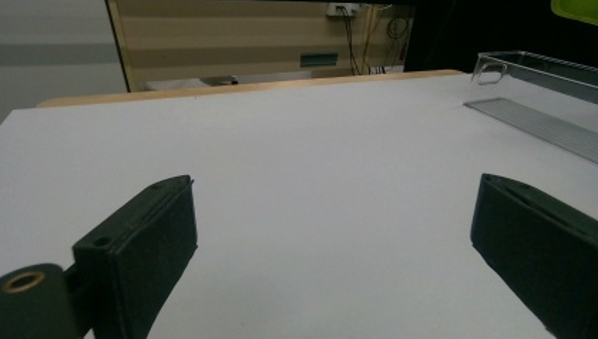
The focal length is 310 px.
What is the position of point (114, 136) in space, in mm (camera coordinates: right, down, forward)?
(-186, -34, 309)

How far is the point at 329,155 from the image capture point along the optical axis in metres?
0.30

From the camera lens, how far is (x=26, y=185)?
23.5 centimetres

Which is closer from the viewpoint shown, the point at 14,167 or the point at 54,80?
the point at 14,167

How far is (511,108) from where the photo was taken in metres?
0.40

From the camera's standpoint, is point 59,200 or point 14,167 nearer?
point 59,200

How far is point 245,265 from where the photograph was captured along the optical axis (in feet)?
0.61

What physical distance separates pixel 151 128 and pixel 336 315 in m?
0.27

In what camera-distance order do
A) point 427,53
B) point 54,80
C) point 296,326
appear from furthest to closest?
point 427,53, point 54,80, point 296,326

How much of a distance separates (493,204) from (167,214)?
0.09m

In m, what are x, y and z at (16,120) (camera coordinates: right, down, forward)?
(-0.300, -0.052, 0.324)

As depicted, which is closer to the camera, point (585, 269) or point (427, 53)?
point (585, 269)

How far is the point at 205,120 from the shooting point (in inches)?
13.93

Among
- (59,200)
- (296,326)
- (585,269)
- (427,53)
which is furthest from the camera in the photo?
(427,53)

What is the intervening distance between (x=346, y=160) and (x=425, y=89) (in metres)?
0.29

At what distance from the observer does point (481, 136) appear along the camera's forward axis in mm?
367

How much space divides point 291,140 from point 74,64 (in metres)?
1.26

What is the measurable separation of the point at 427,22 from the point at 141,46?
127.9 centimetres

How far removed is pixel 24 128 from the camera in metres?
0.31

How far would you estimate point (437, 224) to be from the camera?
228mm

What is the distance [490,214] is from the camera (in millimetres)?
87

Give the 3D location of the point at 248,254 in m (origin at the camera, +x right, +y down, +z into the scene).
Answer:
(-0.032, 0.053, 0.193)

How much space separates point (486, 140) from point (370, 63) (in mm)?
1513
